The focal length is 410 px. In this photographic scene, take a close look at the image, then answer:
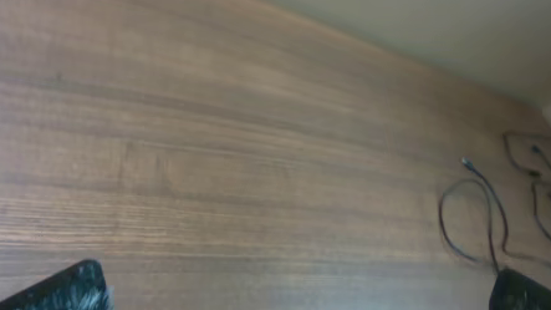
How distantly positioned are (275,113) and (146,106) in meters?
0.150

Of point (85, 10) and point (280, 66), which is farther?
point (280, 66)

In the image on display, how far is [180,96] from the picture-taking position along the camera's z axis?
1.402 ft

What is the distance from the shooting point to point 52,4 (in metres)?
0.408

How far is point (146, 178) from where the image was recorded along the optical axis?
0.364 m

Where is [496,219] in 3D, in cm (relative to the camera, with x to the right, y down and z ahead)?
(34.3, 10.0, 60.2)

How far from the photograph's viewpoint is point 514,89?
87.2cm

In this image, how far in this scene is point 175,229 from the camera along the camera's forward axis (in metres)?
0.353

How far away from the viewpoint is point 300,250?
0.402 m

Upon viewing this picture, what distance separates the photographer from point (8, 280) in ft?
0.922

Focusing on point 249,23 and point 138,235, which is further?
point 249,23

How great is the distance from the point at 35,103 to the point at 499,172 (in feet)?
2.244

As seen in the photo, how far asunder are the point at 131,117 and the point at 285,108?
18.4 cm

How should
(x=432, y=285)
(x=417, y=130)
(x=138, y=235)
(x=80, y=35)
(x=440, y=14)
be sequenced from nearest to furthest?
(x=138, y=235) → (x=80, y=35) → (x=432, y=285) → (x=417, y=130) → (x=440, y=14)

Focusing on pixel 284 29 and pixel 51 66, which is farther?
pixel 284 29

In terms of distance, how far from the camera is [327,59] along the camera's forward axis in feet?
1.954

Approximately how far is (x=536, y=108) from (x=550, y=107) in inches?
1.73

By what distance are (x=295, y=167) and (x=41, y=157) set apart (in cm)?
24.2

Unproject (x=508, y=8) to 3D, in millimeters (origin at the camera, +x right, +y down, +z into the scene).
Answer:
(406, -256, 665)

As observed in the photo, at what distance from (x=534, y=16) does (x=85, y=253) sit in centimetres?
78.8

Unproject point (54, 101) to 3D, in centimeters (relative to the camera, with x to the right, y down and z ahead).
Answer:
(-19.0, -4.6, 35.9)

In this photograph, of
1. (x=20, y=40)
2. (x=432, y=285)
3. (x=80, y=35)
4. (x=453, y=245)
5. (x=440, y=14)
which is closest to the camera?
(x=20, y=40)

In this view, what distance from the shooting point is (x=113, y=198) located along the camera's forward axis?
1.120 ft
